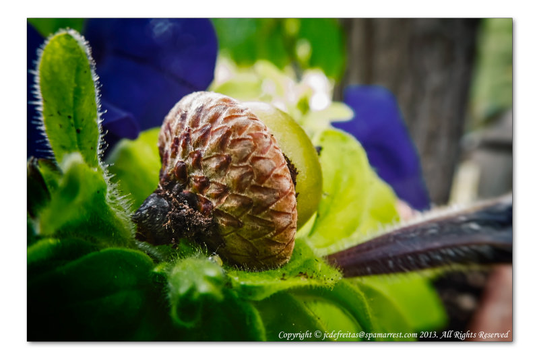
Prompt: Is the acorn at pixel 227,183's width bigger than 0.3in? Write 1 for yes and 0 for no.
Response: 1

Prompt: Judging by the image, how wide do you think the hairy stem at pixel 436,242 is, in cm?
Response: About 0.6cm, judging by the image.

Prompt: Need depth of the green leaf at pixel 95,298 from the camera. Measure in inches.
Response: Roughly 2.7in.

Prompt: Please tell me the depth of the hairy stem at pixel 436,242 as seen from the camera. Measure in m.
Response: I'd say 0.073m.

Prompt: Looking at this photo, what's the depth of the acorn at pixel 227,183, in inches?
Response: I'd say 2.4in.

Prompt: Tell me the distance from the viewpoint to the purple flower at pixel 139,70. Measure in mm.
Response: 88mm, roughly.

